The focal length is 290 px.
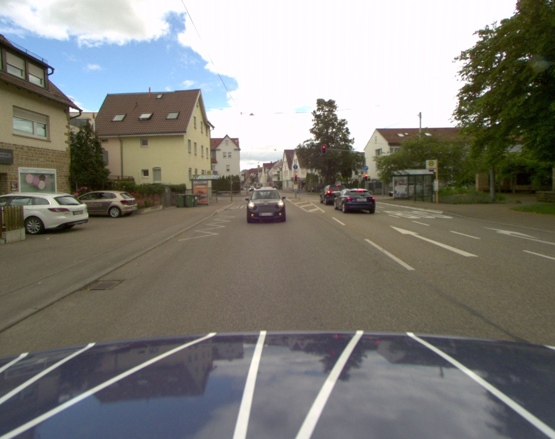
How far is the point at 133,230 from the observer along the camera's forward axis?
38.1 ft

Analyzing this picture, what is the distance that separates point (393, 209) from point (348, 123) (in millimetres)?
32448

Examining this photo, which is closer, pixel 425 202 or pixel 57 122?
pixel 57 122

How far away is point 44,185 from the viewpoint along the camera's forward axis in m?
15.4

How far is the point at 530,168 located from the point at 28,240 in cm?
4143

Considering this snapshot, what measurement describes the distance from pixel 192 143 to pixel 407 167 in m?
23.5

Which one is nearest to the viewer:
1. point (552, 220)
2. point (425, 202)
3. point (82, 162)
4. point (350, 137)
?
point (552, 220)

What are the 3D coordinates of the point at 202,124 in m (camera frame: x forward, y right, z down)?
(32.57, -9.08, -11.32)

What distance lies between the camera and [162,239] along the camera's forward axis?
9.85 meters

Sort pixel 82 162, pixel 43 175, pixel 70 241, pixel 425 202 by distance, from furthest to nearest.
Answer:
pixel 425 202, pixel 82 162, pixel 43 175, pixel 70 241

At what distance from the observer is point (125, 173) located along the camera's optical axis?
1078 inches

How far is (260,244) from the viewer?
29.6 feet

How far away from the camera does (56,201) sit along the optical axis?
10049 mm

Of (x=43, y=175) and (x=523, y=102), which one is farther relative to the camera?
(x=43, y=175)

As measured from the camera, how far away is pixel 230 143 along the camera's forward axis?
60.0 metres

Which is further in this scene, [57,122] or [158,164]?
[158,164]

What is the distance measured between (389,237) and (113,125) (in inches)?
1127

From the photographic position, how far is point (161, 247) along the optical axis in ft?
27.9

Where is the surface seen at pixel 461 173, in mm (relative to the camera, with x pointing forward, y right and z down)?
(25519, 15948, -4110)

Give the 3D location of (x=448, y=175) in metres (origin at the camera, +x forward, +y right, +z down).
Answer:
(28.58, 16.65, -4.35)

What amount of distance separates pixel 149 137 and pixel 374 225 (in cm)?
2344

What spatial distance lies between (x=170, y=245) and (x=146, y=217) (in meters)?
8.42

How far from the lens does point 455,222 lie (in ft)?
47.0
